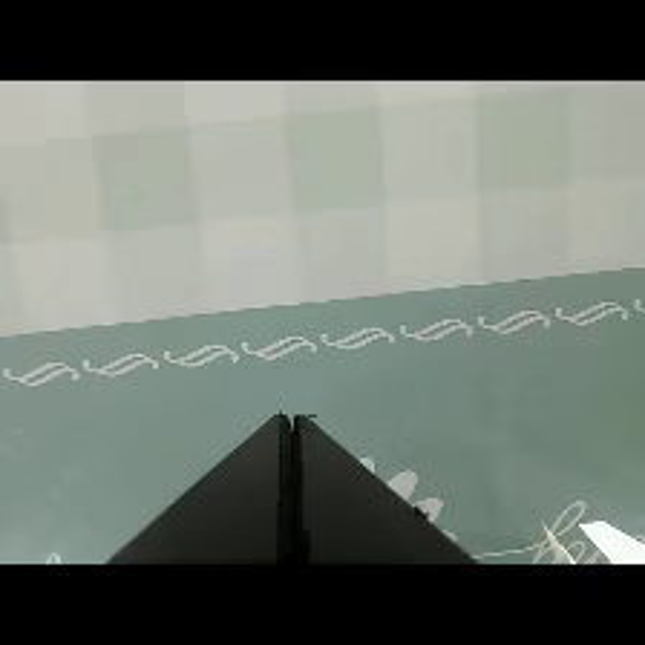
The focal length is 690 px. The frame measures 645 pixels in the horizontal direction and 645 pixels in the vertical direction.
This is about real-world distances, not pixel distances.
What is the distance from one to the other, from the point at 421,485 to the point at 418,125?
16.4cm

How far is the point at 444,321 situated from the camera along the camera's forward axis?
309 millimetres

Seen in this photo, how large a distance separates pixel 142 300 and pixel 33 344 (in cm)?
5.3

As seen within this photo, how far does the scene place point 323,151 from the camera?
0.290 metres

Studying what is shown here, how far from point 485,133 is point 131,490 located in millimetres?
224

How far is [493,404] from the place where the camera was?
31.9 cm

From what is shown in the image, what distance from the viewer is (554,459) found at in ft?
1.071

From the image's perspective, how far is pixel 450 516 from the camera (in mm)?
331

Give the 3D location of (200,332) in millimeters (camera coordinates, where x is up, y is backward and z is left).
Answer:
(1, -307, 45)

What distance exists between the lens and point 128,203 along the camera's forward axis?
0.961 feet

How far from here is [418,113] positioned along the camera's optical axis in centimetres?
28.8

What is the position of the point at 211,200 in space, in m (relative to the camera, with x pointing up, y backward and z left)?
(0.057, -0.294, 0.038)

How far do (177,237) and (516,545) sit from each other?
0.218 meters

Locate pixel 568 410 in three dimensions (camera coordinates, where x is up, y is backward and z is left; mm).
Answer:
(-36, -321, -124)

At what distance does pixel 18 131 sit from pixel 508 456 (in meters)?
0.259

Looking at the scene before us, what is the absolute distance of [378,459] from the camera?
32.3 centimetres

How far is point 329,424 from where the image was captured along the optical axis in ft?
1.046

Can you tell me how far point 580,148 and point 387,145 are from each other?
0.082m
